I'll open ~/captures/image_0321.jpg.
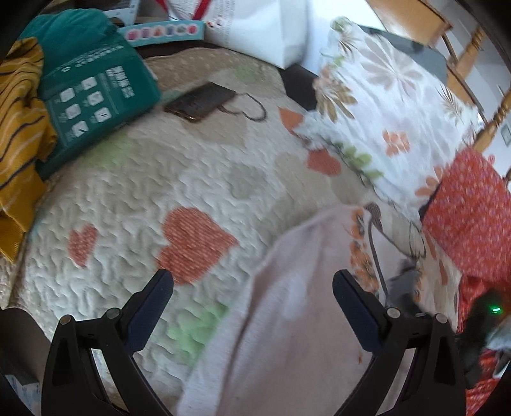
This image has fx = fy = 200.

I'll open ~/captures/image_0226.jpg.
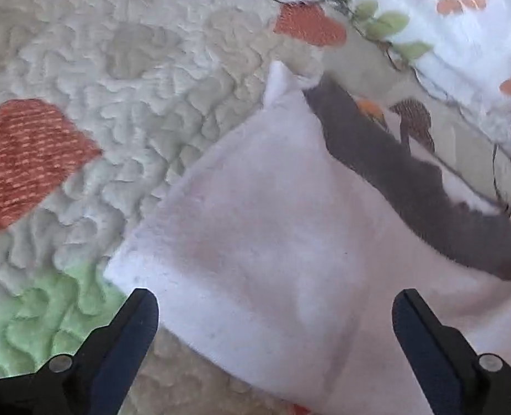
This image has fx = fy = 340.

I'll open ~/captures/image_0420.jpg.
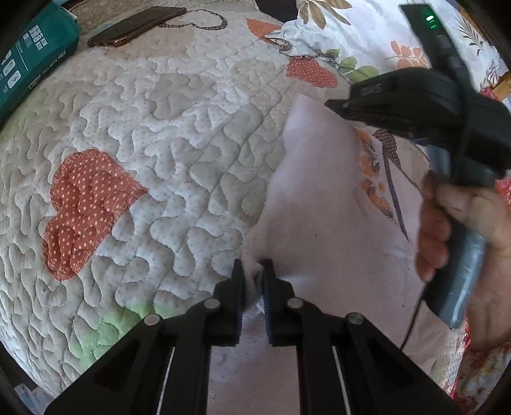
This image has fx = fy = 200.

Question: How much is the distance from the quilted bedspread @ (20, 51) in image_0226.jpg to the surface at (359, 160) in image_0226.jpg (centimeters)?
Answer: 26.8 cm

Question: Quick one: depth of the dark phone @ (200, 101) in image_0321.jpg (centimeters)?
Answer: 32.3 cm

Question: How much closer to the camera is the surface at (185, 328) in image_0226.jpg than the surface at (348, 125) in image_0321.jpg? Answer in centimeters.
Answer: 22.2 cm

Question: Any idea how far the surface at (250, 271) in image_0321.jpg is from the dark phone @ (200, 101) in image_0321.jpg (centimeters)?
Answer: 31.6 cm

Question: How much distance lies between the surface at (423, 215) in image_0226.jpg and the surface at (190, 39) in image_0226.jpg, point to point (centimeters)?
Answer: 24.5 cm

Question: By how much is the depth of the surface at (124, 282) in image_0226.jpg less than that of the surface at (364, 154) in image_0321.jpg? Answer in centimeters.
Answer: 22.8 cm

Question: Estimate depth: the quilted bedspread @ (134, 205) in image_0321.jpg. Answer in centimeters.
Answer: 19.5 cm

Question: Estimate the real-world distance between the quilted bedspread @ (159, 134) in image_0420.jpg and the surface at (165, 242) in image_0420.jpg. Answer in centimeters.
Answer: 8.0 cm

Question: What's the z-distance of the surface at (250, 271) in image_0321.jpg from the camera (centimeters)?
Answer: 21.8 cm

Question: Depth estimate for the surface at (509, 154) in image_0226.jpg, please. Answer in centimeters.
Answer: 40.1 cm

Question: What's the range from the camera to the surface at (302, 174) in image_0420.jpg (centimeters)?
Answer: 14.9 cm

